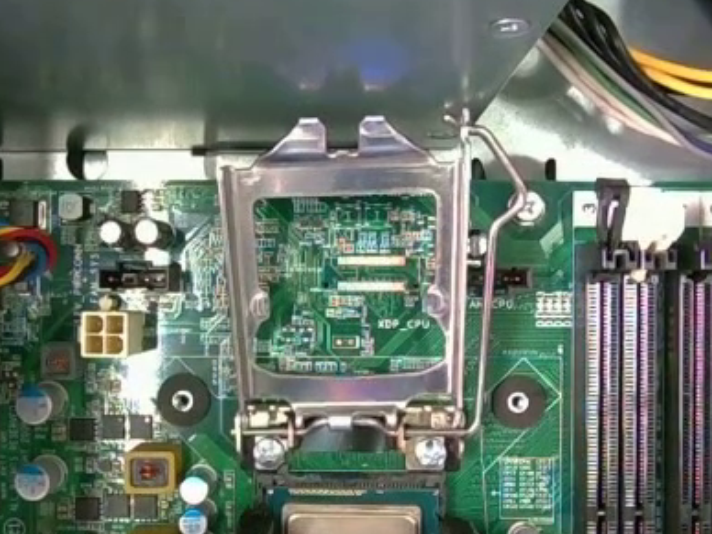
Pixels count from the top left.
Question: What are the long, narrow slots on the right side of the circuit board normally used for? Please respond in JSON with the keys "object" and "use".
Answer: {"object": "memory slots", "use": "holding RAM modules and connecting them to the motherboard"}

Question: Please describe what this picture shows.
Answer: The picture shows a top-down view of a green computer motherboard inside a metal case, with an open processor retention frame at the centre and bundled wires in the upper right corner.

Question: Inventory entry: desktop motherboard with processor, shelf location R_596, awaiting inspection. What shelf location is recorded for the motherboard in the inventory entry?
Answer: R_596

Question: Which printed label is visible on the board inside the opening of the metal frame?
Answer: XDP_CPU

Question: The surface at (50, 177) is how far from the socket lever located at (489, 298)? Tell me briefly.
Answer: It's about 10.5 cm.

